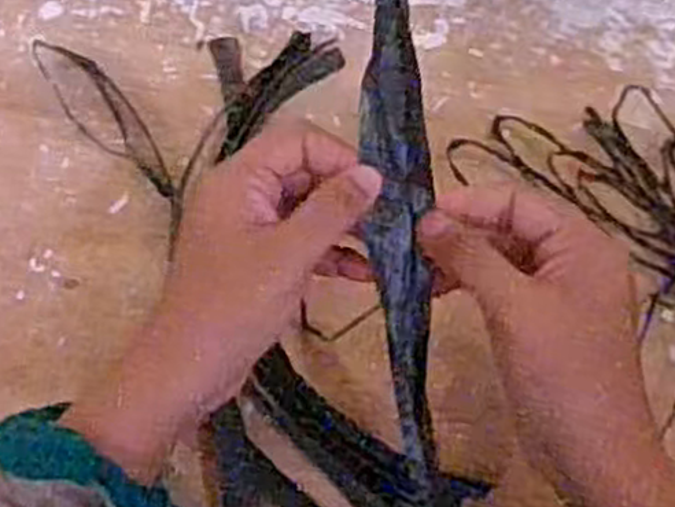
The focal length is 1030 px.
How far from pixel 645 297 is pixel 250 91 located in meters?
0.22

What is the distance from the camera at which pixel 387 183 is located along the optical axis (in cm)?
41.2

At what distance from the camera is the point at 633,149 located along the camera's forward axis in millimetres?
527

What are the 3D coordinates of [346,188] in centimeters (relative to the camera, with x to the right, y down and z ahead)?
(0.3, -2.5, 39.7)

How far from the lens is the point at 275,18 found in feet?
1.85

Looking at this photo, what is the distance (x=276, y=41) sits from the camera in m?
0.56

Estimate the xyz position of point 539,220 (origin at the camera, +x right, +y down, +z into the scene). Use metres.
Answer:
(0.077, -0.014, 0.408)

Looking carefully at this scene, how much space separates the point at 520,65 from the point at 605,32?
0.05m

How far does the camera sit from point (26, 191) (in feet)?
1.68

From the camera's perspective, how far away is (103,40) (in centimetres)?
55.8

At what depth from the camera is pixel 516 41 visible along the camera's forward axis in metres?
0.57

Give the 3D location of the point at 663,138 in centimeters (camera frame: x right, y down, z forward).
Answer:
(16.1, -5.9, 53.1)

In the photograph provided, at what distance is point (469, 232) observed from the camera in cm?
40.9

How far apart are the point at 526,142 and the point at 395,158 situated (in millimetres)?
141

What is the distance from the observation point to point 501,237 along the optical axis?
40.7cm
